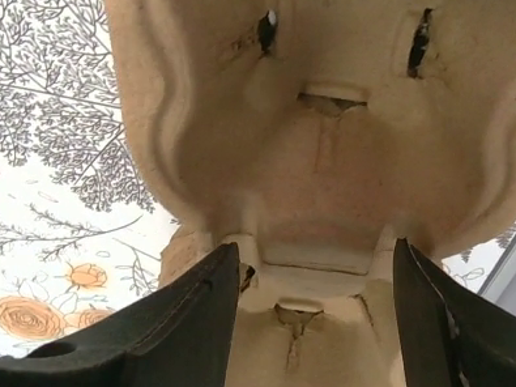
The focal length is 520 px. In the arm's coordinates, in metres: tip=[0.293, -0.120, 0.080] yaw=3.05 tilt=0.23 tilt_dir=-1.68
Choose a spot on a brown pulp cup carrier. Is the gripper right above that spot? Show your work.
Brown pulp cup carrier: at (355, 51)
Where the gripper would land: (315, 252)
Gap right in the picture ≈ 0.012 m
Gap up in the picture ≈ 0.045 m
Picture right, in the arm's axes = (cos(yaw), sin(yaw)) = (cos(3.05), sin(3.05)) = (-0.996, 0.091)
Picture up, in the arm's axes = (-sin(yaw), cos(yaw)) = (-0.091, -0.996)
Move = gap right · picture right + gap up · picture up = 0.012 · (-0.996, 0.091) + 0.045 · (-0.091, -0.996) = (-0.016, -0.044) m
New position = tip + move = (0.293, -0.120) + (-0.016, -0.044) = (0.277, -0.164) m
Distance to move = √((-0.016)² + (-0.044)²) = 0.047 m
Lined up (within 0.02 m)? 0.047 ≥ 0.02, so no
